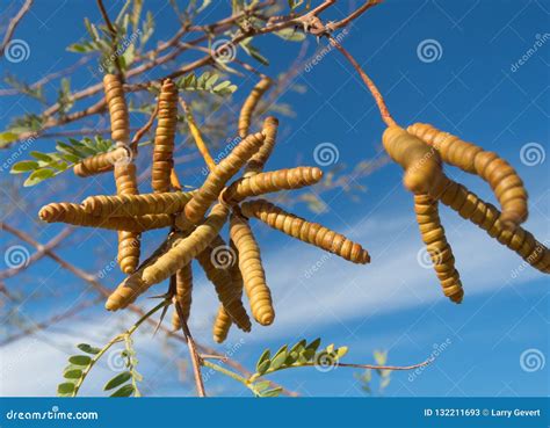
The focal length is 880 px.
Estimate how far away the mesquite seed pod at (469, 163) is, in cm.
15.6
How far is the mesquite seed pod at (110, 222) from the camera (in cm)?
21.4
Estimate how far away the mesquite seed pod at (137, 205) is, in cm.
21.8
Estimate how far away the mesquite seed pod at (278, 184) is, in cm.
21.4
